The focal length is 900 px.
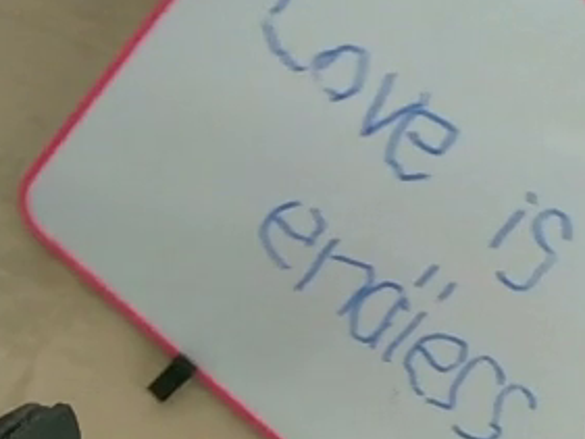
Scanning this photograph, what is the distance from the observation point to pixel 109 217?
1.694 ft

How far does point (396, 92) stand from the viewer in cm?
47.1

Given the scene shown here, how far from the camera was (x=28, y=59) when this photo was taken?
0.596m

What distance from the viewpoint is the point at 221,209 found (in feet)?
1.645

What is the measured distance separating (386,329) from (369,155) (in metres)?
0.097

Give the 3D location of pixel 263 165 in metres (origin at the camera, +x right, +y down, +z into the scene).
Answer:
(-0.014, -0.029, 0.493)

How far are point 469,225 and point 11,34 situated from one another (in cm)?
32.5

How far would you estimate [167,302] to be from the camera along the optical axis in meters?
0.518

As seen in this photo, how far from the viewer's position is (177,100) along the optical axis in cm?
49.6

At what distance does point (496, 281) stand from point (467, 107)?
0.312ft

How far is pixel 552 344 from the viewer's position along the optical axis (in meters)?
0.477

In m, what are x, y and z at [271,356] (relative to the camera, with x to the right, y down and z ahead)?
(-0.011, 0.079, 0.511)

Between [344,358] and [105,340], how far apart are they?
0.470ft

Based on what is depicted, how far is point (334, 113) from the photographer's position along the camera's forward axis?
1.574ft

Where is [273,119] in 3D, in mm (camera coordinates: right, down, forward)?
(-9, -53, 487)

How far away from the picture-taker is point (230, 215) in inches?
19.73

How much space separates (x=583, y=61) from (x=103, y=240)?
0.280m
